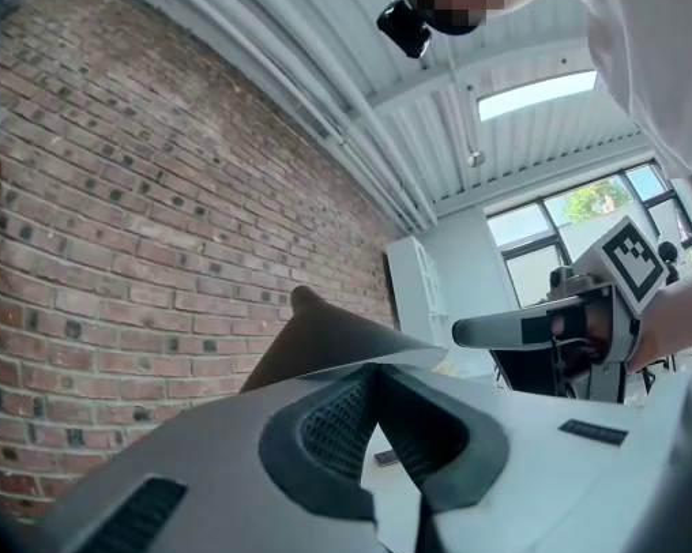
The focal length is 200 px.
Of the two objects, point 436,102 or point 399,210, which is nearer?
point 436,102

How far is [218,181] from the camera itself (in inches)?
26.57

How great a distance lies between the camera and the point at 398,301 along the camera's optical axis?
1573 mm

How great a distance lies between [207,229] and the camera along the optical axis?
2.022 feet

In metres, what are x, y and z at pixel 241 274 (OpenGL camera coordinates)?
(-0.361, 0.005, -0.690)

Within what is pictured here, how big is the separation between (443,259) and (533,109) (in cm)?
209.7

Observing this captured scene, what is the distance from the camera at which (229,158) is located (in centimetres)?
72.6

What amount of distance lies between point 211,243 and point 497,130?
8.662 feet

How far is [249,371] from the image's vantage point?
2.014 ft

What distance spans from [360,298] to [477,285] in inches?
71.68

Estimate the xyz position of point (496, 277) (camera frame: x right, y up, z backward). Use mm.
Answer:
(1847, -26, -2138)

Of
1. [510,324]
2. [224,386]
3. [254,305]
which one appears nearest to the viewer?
[510,324]

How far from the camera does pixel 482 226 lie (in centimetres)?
235.7

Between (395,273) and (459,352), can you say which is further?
(459,352)

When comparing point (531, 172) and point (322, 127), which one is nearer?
point (322, 127)

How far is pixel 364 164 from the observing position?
1617 mm

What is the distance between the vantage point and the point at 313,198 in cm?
115.8

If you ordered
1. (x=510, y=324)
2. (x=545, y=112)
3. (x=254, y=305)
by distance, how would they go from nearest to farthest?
(x=510, y=324) < (x=254, y=305) < (x=545, y=112)

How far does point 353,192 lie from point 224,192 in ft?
3.786

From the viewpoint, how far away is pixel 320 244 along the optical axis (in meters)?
1.100

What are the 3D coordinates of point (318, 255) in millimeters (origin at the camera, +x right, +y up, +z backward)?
(-145, 108, -1058)

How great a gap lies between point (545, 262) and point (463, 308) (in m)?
1.410

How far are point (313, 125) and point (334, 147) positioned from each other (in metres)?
0.231
